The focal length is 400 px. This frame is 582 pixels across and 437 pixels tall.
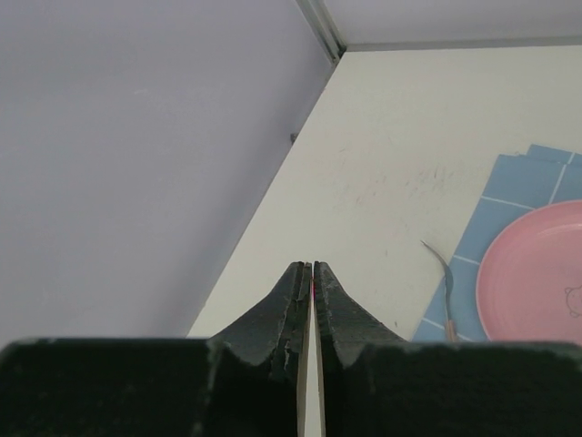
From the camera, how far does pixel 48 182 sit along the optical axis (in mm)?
479

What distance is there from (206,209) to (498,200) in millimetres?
445

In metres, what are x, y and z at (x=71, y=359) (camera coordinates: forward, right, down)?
(0.032, -0.017, 0.011)

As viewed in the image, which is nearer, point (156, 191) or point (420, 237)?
point (420, 237)

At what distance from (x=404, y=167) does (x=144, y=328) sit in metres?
0.48

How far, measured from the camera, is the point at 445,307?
1.417 ft

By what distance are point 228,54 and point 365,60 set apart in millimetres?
253

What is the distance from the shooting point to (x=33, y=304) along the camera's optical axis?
1.648 ft

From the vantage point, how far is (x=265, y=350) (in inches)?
2.53

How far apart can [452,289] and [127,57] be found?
49.2cm

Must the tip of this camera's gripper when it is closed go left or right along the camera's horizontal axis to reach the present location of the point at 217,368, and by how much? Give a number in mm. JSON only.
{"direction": "left", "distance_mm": 16}

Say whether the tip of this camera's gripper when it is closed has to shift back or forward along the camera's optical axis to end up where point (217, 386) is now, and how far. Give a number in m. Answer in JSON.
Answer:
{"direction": "back", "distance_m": 0.116}

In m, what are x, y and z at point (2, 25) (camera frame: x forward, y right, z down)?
(0.407, -0.293, -0.196)

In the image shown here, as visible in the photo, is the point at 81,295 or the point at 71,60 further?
the point at 81,295

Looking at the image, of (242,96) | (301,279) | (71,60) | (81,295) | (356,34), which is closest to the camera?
(301,279)

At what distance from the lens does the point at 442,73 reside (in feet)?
1.95

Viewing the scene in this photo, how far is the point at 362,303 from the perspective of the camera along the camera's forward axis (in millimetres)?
489

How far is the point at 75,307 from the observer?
54.2cm

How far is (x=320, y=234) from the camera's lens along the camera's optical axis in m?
0.57

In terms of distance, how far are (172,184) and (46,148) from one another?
0.17 meters

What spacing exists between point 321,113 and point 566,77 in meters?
0.38

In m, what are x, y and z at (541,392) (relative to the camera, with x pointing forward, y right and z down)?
(0.028, 0.019, 0.013)

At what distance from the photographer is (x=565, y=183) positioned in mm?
420

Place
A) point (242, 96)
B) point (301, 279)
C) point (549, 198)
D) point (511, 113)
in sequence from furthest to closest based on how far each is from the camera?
point (242, 96) → point (511, 113) → point (549, 198) → point (301, 279)

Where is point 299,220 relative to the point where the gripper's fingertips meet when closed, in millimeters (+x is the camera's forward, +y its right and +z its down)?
(455, 6, -15)

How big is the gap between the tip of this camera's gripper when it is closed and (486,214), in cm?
38.1
